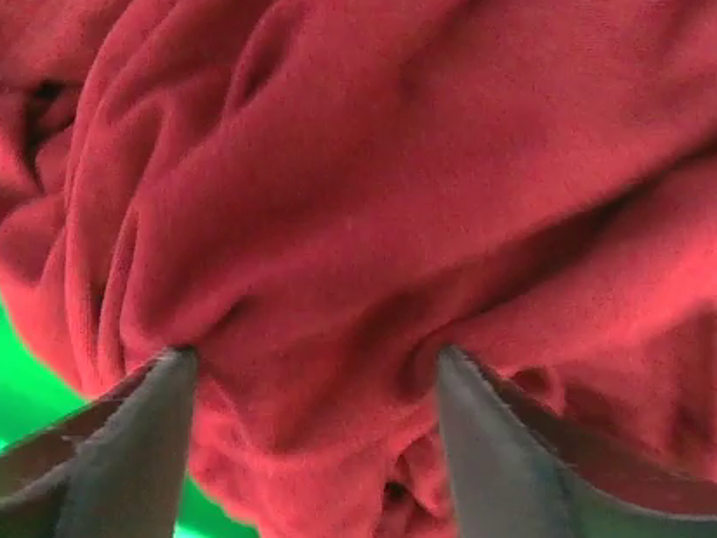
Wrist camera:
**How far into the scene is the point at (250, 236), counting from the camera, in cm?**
About 14.6 centimeters

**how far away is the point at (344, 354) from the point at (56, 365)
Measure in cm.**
About 8.2 centimeters

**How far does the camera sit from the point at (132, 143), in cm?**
About 15.7 centimeters

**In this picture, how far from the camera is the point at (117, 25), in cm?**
About 16.5 centimeters

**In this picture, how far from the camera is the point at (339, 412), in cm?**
About 15.2 centimeters

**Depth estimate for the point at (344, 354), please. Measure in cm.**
About 15.2 centimeters

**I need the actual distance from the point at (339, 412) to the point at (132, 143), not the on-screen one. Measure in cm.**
About 7.9 centimeters

